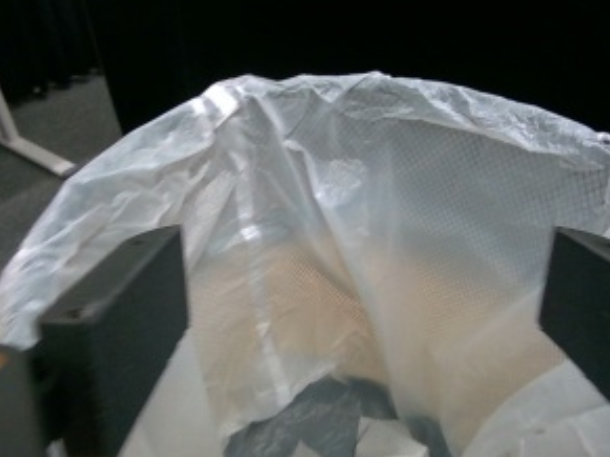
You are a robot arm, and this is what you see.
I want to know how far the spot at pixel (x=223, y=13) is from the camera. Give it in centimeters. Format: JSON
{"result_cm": 99.6}
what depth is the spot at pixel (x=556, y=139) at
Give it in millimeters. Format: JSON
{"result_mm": 199}
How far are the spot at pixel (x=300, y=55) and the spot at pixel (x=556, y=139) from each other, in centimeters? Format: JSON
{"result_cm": 80.5}
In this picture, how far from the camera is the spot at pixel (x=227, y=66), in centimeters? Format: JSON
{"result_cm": 107.0}
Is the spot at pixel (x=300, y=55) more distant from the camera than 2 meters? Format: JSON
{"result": false}
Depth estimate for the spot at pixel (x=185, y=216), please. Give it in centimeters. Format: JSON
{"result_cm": 20.4}
